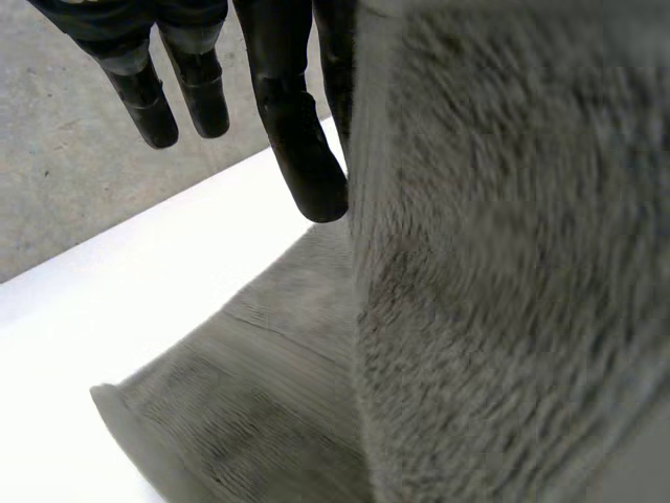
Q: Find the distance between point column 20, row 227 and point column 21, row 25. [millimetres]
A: 242 millimetres.
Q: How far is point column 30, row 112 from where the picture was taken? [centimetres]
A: 50.5 centimetres.
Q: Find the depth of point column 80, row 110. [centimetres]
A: 53.4 centimetres.
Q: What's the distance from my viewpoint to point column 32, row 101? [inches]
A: 19.8 inches.
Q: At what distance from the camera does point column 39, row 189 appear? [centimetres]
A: 53.1 centimetres.
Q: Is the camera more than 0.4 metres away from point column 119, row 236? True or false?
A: True.
